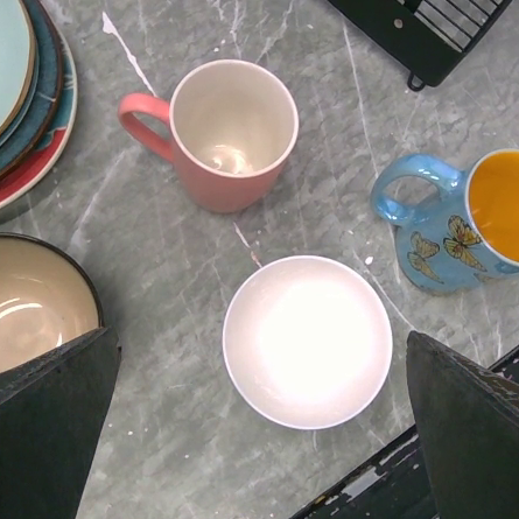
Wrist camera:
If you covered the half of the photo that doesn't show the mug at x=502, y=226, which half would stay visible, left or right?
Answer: Right
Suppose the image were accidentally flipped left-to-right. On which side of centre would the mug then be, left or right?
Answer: Left
